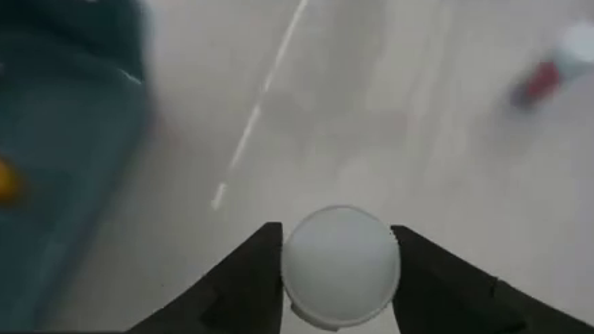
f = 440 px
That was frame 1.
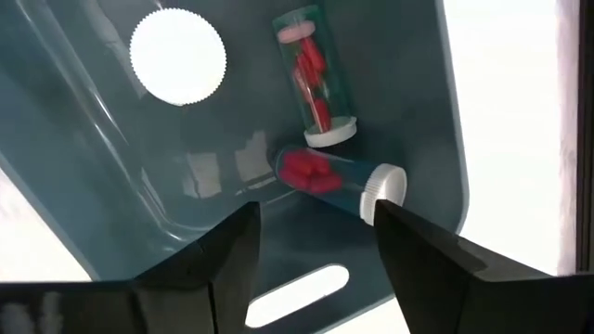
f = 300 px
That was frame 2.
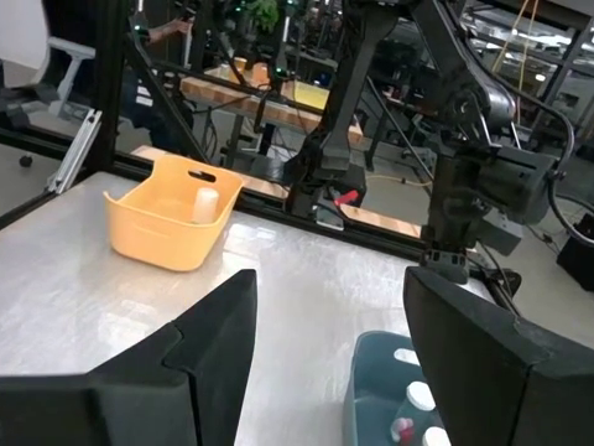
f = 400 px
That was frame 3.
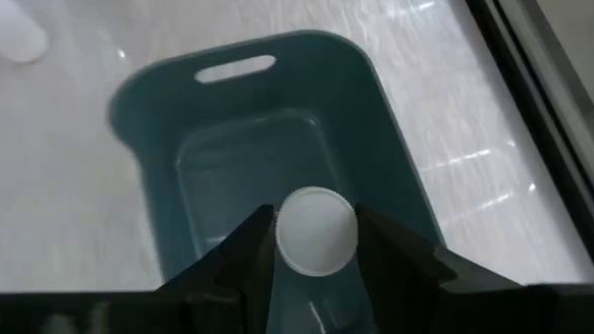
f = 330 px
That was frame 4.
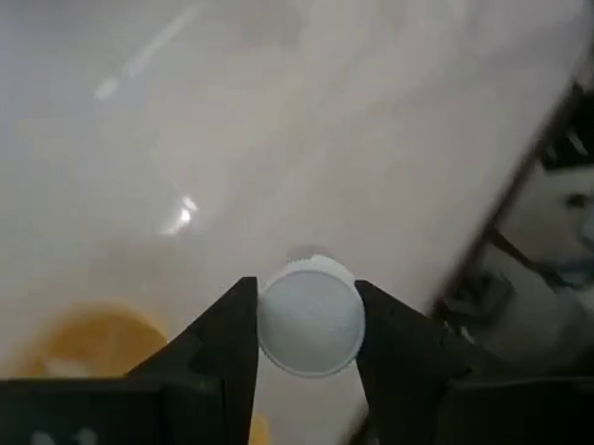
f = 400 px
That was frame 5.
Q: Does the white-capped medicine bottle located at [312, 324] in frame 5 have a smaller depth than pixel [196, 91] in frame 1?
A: Yes.
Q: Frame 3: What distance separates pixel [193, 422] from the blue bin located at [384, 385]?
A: 385mm.
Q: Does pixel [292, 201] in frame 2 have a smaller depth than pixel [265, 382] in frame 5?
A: Yes.
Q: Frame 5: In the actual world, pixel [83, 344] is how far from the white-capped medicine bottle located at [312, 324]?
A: 226mm.
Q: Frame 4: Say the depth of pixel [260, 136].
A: 245mm.
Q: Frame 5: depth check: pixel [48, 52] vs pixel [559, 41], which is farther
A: Pixel [559, 41].
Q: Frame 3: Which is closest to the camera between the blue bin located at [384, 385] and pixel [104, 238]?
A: The blue bin located at [384, 385].
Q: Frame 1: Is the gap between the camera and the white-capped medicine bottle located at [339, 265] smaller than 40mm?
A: No.
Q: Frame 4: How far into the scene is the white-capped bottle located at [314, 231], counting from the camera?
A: 99mm.
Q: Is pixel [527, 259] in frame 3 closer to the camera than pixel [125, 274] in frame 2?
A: No.
